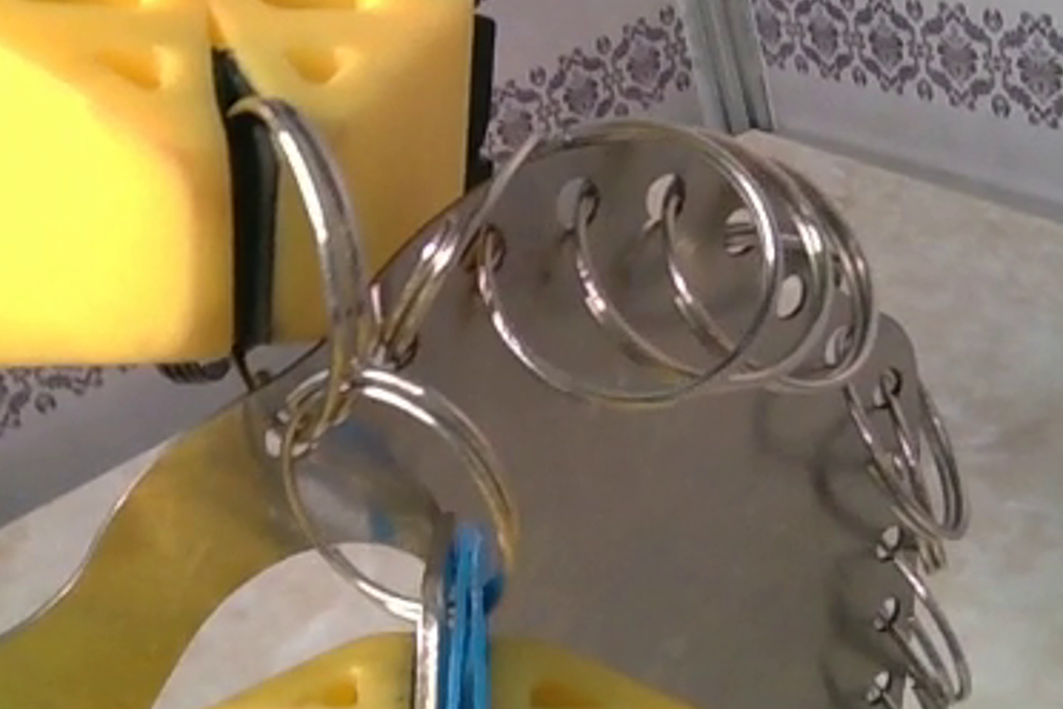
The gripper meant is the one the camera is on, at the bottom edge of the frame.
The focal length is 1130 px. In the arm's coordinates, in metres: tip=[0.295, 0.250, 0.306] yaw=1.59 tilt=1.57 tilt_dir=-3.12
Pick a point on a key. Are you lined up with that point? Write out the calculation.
Key: pixel (461, 653)
Spot straight below the gripper: (454, 702)
Error right in the image ≈ 0.005 m
Error up in the image ≈ -0.011 m (measured in the arm's xy plane; from this camera angle, the point appears above the landing spot)
Image right, in the arm's axes = (cos(yaw), sin(yaw)) = (cos(1.59), sin(1.59)) = (-0.019, 1.000)
Image up, in the arm's axes = (-sin(yaw), cos(yaw)) = (-1.000, -0.019)
Move = error right × image right + error up × image up = 0.005 × (-0.019, 1.000) + (-0.011) × (-1.000, -0.019) = (0.011, 0.005) m
Target = tip + move = (0.295, 0.250) + (0.011, 0.005) = (0.306, 0.255) m
Distance to move = √(0.011² + 0.005²) = 0.012 m
Lined up (within 0.02 m)? 0.012 < 0.02, so yes
